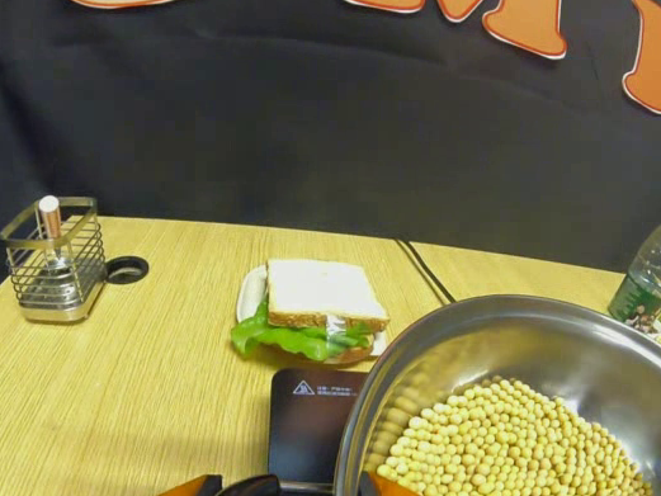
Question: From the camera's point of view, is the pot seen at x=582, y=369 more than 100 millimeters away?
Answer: yes

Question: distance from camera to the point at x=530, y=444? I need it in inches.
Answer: Close to 8 inches.

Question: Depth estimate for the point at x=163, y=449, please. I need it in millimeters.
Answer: 221 millimeters.

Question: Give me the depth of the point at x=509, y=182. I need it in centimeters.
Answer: 60 centimeters or so.

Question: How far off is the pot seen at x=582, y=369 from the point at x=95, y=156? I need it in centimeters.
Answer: Approximately 67 centimeters.

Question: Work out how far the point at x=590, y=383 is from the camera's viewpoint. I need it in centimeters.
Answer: Approximately 23 centimeters.

